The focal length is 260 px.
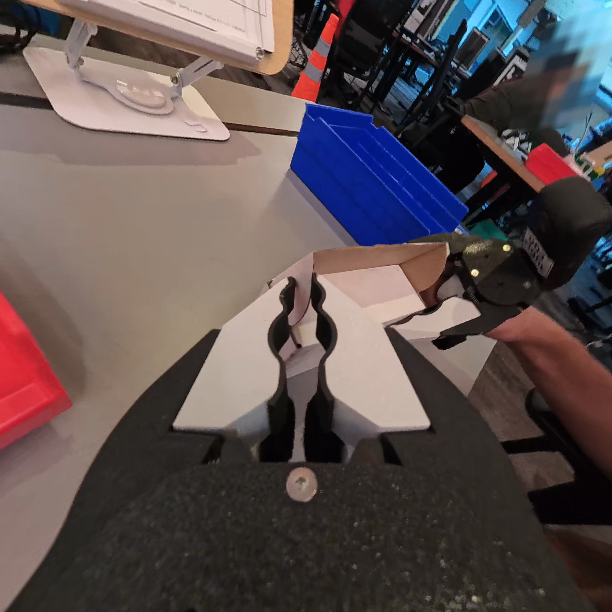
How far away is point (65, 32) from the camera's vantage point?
1.424m

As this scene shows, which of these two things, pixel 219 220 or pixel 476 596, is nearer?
pixel 476 596

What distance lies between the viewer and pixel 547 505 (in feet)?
1.277

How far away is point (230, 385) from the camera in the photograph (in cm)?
7.4

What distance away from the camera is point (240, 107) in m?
0.519

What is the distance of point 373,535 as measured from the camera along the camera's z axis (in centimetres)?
4.3

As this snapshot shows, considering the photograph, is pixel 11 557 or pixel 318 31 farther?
pixel 318 31

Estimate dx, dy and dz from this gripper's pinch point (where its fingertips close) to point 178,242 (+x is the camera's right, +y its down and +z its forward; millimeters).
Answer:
(-141, -56, 133)

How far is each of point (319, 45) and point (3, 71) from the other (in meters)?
1.770

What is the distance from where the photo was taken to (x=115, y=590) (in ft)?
0.125

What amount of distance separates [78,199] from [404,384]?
34.4 centimetres

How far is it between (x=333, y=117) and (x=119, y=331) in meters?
0.482

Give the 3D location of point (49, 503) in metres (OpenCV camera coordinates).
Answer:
(-0.151, 0.116, 0.151)

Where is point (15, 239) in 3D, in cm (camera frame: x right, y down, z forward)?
(-24.4, -5.6, 21.6)

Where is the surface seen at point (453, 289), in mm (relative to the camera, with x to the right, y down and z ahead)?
(151, -17, 264)

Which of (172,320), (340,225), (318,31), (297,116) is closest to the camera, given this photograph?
(172,320)

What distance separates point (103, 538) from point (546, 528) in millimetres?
492

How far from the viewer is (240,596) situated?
3.8cm

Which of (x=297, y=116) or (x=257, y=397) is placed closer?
(x=257, y=397)

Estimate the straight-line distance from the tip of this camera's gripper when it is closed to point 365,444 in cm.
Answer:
10.5

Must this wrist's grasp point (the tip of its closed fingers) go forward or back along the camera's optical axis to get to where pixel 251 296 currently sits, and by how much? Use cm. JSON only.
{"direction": "forward", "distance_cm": 13.9}

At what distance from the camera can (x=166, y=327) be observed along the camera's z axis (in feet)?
0.765

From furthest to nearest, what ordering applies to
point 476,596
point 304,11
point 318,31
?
1. point 304,11
2. point 318,31
3. point 476,596

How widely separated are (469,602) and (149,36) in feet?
1.446

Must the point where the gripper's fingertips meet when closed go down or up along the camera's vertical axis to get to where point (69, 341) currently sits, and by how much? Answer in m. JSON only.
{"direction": "down", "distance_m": 0.042}

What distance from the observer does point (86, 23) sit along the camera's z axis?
262 mm

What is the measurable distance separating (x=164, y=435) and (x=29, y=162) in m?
0.358
